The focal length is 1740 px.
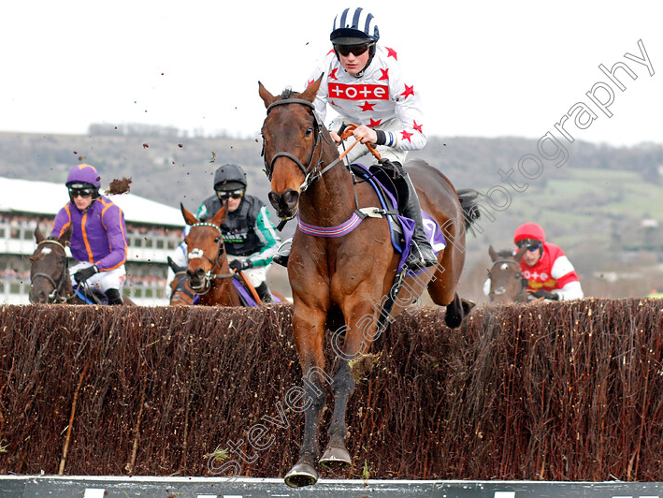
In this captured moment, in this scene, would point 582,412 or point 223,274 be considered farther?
point 223,274

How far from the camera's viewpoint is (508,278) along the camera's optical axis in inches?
884

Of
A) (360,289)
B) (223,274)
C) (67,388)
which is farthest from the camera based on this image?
(223,274)

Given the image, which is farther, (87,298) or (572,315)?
(87,298)

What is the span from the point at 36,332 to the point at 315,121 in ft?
10.6

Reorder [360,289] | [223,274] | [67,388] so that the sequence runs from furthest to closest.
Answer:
[223,274] → [67,388] → [360,289]

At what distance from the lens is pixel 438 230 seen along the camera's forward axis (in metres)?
12.1

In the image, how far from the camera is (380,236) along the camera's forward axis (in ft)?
34.0

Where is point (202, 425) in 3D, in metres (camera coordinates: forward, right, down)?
(11.84, -0.88, 1.20)

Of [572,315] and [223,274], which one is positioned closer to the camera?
[572,315]

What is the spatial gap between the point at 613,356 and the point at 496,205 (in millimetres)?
2775

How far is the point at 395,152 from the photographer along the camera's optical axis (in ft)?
40.8

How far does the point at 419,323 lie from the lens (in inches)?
478

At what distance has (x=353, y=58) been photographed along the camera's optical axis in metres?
11.0

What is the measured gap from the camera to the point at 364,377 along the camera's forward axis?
11803 mm

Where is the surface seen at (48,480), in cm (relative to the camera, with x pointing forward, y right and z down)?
(1127, -183, 150)

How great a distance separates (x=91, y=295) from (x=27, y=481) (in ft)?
22.5

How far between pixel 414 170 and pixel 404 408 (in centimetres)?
190

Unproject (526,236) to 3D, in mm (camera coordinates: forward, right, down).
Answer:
(23510, 2647, -171)

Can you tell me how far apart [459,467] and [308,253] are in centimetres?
266

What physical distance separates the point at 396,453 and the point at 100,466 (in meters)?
2.03

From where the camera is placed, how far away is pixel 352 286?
32.2 ft

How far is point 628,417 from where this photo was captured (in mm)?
11749
